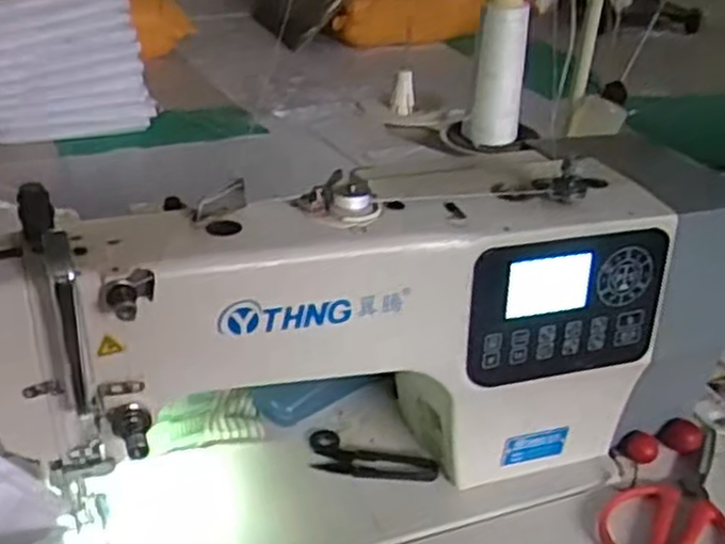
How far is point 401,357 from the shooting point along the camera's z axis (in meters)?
0.565

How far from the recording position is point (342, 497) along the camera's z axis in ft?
2.115

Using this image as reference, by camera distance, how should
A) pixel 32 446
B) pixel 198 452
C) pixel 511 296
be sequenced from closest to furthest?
pixel 32 446 → pixel 511 296 → pixel 198 452

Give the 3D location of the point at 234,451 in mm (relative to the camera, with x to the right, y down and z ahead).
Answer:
(-103, 145, 655)

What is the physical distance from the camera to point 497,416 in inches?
23.99

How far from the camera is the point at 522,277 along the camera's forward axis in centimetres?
55.9

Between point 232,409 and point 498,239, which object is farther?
point 232,409

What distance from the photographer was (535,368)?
0.582 m

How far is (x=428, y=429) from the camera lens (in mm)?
653

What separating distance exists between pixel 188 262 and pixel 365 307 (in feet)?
0.404

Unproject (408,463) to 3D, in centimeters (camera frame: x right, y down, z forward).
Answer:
(3.8, 15.6, 66.2)

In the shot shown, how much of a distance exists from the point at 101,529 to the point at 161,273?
9.44 inches

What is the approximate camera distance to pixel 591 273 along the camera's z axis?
565 millimetres

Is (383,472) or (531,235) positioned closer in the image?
(531,235)

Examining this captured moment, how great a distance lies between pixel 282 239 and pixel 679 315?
0.400m

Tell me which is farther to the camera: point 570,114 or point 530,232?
point 570,114

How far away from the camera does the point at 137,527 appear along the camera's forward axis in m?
0.589

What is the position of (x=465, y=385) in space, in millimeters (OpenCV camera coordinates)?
(72, 79, 571)

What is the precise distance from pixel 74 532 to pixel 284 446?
17.3cm

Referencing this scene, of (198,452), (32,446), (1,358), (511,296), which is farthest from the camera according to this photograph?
(198,452)

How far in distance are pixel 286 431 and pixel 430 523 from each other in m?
0.153

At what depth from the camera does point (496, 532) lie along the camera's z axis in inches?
22.80

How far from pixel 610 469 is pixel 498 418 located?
13.3 cm
